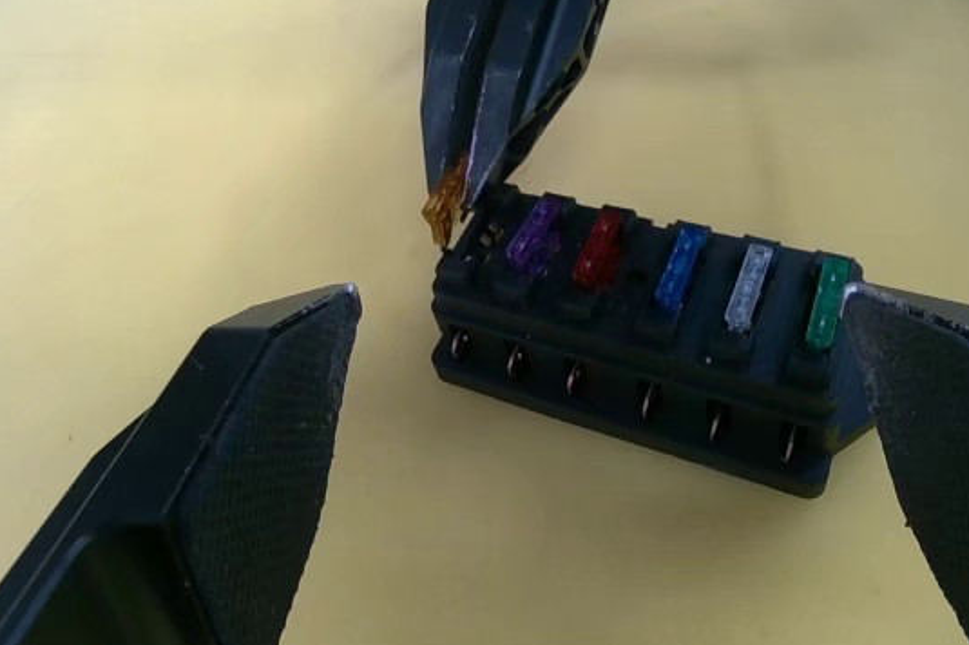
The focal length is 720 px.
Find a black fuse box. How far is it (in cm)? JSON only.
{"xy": [756, 404], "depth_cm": 14.6}
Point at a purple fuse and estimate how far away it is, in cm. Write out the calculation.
Pixel: (535, 243)
Endpoints: (516, 271), (562, 203)
Size in pixels = sqrt((562 - 516)^2 + (271 - 203)^2) = 82 px
Physical size ≈ 2.0 cm
Depth = focal length * physical size / size in pixels = 720 * 2.0 / 82 = 17.6 cm
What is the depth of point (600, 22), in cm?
16.3
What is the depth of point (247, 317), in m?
0.08
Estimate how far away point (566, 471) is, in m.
0.17
